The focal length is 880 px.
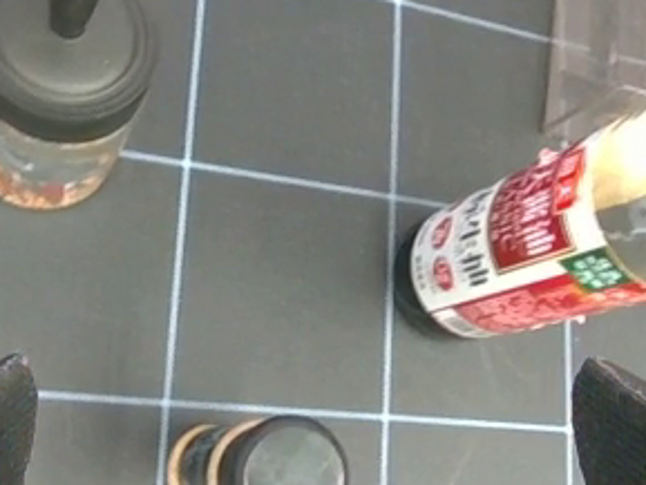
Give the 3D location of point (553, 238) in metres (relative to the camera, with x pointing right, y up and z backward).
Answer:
(0.081, 0.001, -0.309)

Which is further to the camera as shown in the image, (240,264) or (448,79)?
(448,79)

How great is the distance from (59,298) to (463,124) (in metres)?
0.225

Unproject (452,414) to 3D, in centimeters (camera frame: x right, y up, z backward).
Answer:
(6.3, -8.4, -42.5)

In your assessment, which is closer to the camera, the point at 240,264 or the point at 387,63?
the point at 240,264

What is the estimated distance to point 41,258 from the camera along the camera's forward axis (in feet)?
1.211

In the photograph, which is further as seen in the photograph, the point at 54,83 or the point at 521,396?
the point at 521,396

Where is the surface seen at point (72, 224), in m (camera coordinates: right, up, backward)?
(-0.108, 0.008, -0.377)

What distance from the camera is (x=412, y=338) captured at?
1.396 ft

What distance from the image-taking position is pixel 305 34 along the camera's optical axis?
1.445ft

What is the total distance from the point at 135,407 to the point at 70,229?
0.267ft

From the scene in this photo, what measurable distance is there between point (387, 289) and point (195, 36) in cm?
15.1

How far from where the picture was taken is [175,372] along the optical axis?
0.379 meters

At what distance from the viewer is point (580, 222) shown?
29.6 centimetres

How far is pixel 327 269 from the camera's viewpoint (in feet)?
1.368

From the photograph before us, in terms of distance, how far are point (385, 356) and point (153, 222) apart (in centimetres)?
12.6

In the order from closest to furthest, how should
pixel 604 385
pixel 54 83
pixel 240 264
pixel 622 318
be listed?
1. pixel 604 385
2. pixel 54 83
3. pixel 240 264
4. pixel 622 318

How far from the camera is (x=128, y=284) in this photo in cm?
38.0

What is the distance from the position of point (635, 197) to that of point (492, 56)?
0.221m

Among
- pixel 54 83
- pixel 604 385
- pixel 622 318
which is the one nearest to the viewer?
pixel 604 385

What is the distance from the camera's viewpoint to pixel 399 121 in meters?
0.450

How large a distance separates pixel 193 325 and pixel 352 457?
9.5 cm

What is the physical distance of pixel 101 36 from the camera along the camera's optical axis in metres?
0.283
